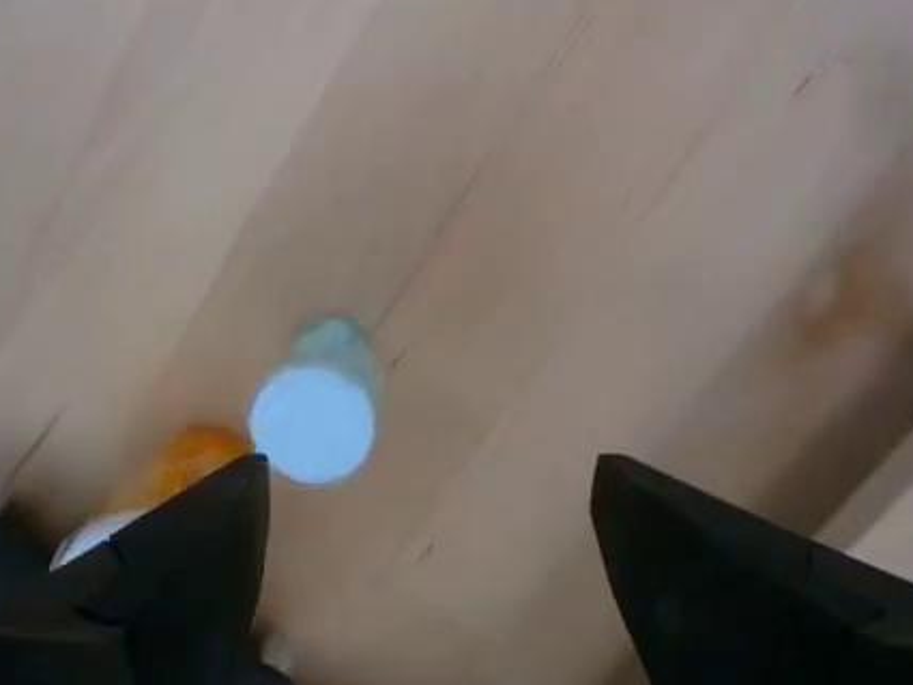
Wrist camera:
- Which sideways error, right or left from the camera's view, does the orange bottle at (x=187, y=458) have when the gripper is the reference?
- Left
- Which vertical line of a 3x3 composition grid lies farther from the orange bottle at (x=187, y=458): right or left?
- Right
